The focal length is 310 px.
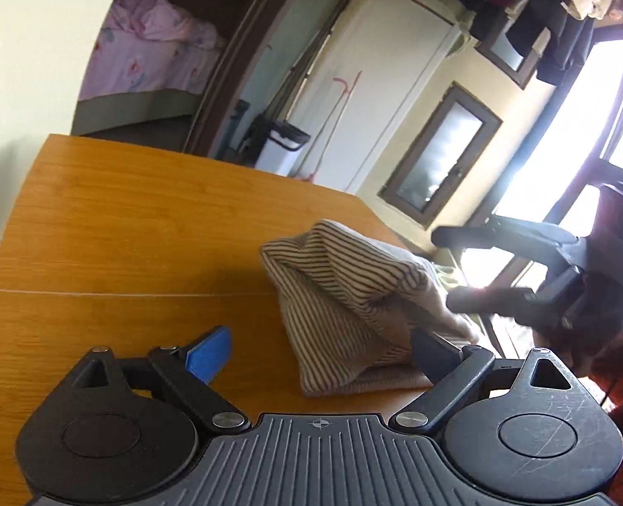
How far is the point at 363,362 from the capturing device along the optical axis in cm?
20.8

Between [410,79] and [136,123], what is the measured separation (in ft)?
5.351

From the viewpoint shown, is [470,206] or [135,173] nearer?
[135,173]

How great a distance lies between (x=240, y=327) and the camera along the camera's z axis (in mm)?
226

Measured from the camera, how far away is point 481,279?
5.522ft

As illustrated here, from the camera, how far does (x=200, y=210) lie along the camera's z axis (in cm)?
31.9

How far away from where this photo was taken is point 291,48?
160.7 cm

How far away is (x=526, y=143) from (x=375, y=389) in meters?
2.141

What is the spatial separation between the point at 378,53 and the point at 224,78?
3.564 ft

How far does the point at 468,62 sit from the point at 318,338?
2077 mm

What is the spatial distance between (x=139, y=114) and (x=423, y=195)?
1857 millimetres

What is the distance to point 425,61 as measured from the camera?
1563mm

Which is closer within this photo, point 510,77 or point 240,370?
point 240,370

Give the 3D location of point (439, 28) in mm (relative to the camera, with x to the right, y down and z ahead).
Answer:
(771, -1388, 1433)

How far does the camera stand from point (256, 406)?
0.181 m

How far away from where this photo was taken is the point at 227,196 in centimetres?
37.2

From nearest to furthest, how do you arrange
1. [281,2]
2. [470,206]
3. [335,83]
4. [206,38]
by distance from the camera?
[281,2], [206,38], [335,83], [470,206]

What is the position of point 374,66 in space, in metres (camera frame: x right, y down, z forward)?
(0.374, -1.127, 1.622)

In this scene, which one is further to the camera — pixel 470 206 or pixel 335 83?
pixel 470 206

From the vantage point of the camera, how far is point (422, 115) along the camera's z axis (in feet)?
5.809

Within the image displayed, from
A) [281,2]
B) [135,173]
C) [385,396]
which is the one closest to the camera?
[385,396]

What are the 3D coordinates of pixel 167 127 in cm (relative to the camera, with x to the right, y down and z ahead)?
(-88.3, -76.8, 166.2)

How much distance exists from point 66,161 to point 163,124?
5.569 ft
